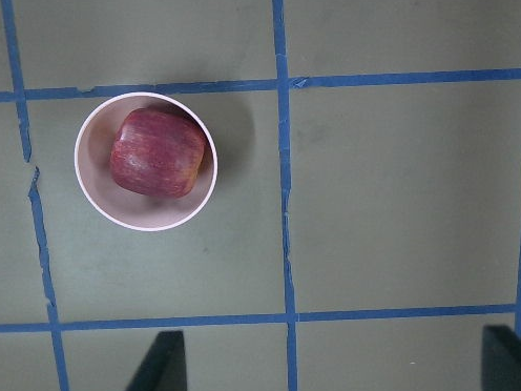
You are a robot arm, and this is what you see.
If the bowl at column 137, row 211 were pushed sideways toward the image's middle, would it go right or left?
Right
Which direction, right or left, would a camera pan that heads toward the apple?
Left
